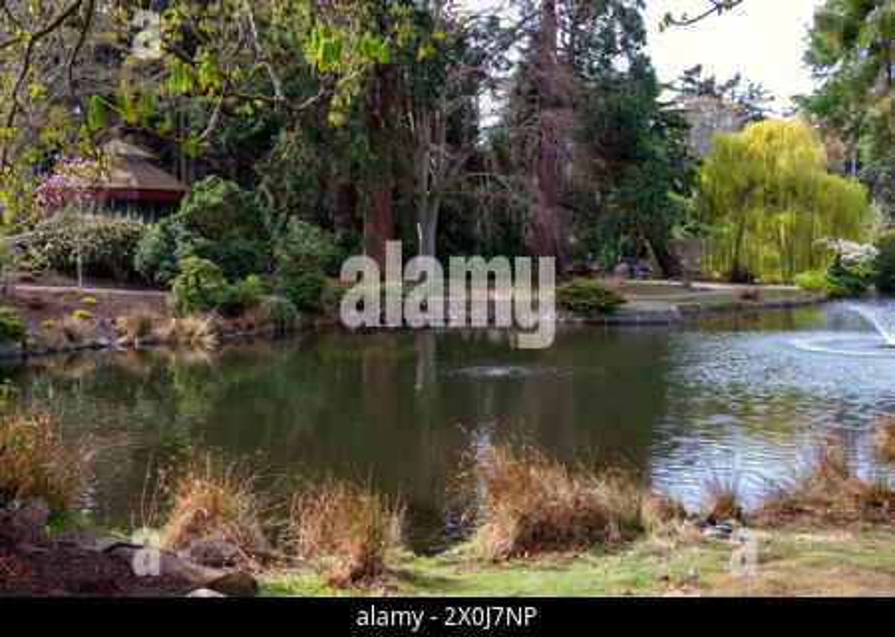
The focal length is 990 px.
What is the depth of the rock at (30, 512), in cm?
559.0
